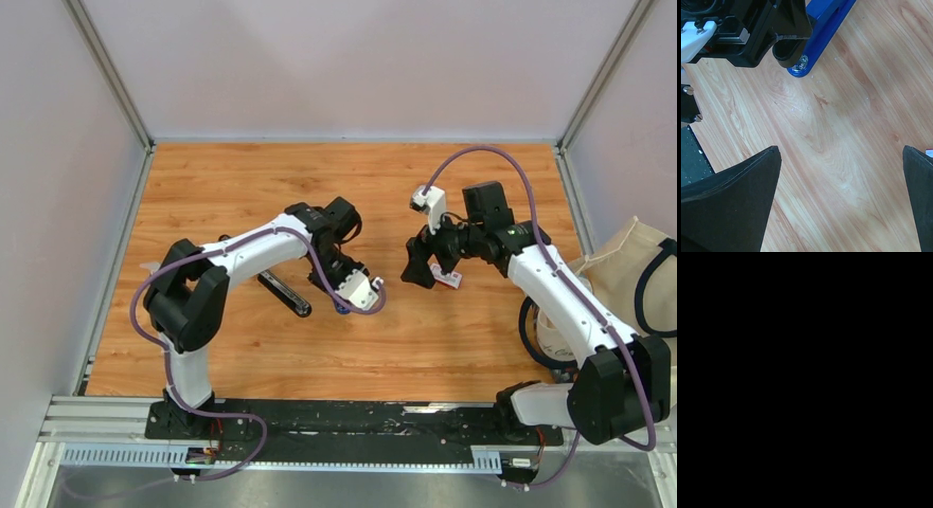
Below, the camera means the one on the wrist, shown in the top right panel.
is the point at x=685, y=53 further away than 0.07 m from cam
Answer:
Yep
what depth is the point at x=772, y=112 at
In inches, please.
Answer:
13.3 in.
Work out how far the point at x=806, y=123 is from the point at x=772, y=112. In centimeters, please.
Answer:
About 5.4 cm.
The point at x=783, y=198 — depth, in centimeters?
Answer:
It's roughly 33.3 cm from the lens.
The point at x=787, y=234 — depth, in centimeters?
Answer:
Roughly 33.2 cm from the viewpoint.
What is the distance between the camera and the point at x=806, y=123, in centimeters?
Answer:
Somewhere near 31.9 cm.
